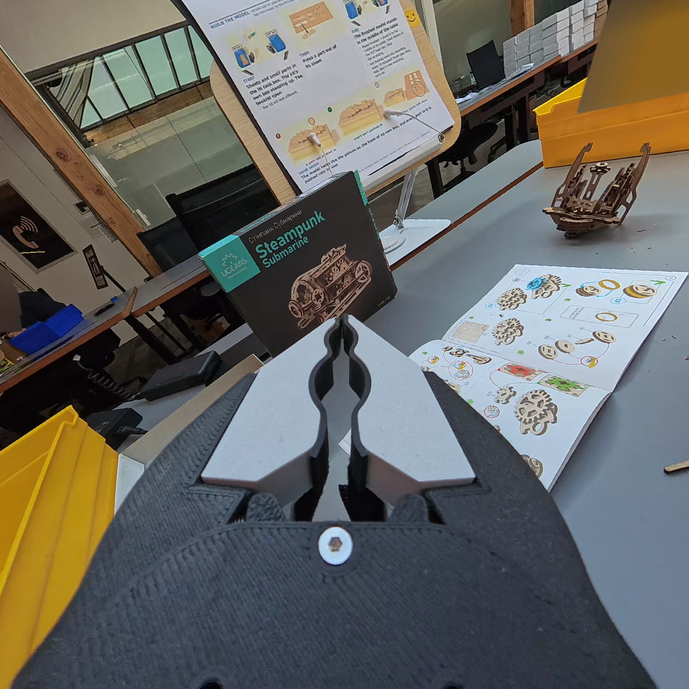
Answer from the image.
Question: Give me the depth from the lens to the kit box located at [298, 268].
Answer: 0.322 m

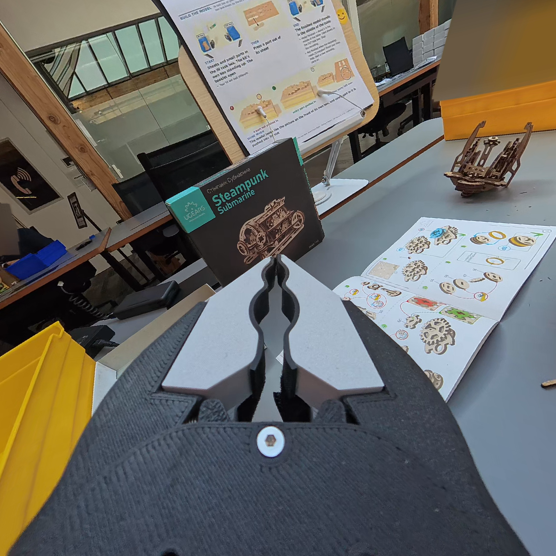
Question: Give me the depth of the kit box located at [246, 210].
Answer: 0.321 m

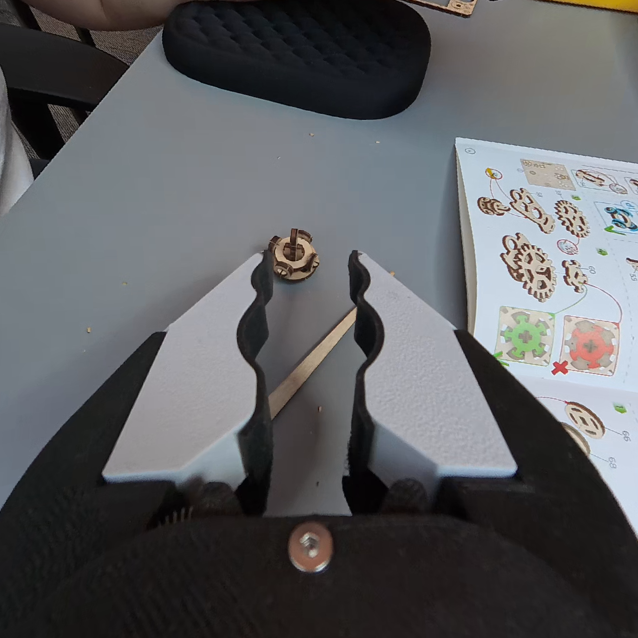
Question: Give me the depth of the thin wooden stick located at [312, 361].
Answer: 0.169 m

